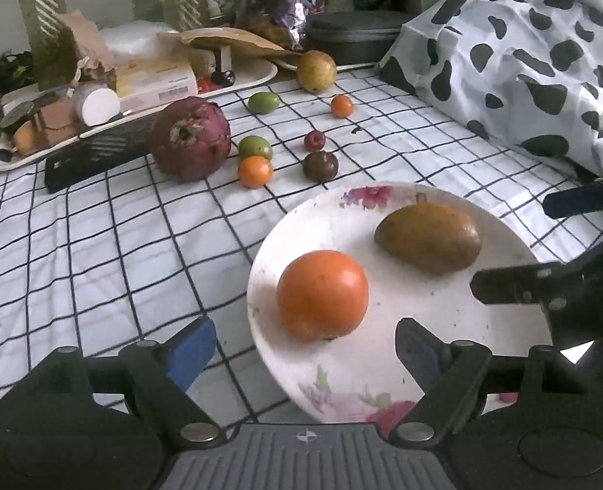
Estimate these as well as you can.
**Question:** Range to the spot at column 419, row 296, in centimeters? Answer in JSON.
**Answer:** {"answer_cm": 23.8}

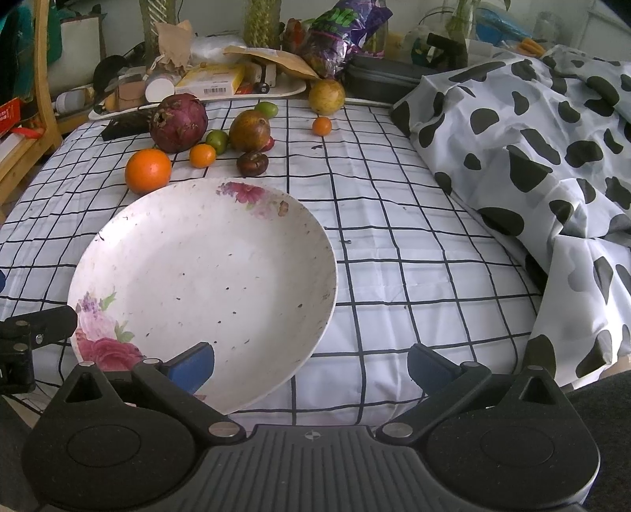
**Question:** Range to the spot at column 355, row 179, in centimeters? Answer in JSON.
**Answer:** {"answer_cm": 30.8}

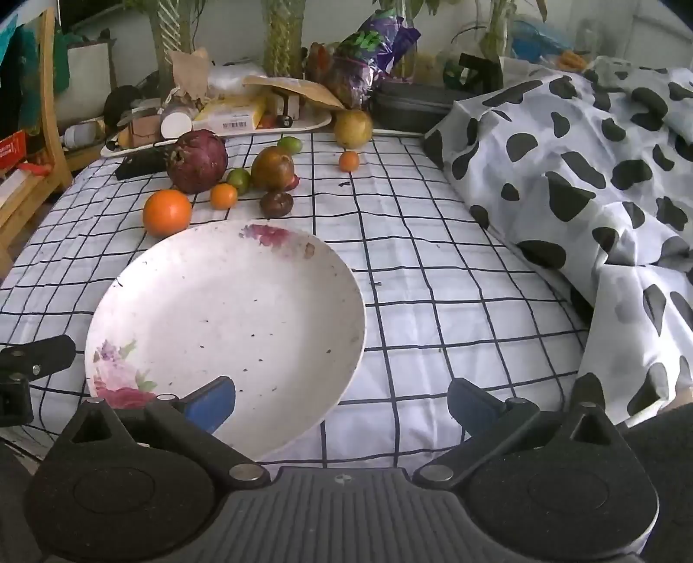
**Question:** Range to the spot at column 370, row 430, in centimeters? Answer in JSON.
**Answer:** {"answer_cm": 19.2}

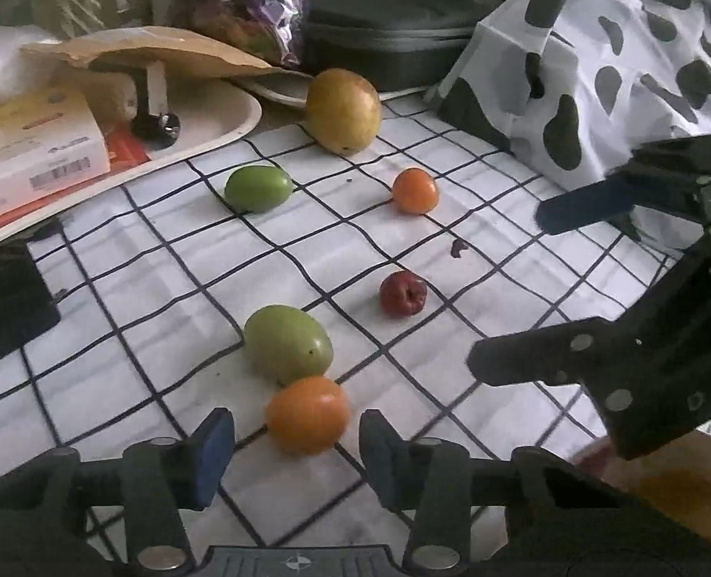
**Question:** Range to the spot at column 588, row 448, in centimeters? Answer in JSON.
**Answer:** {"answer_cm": 15.4}

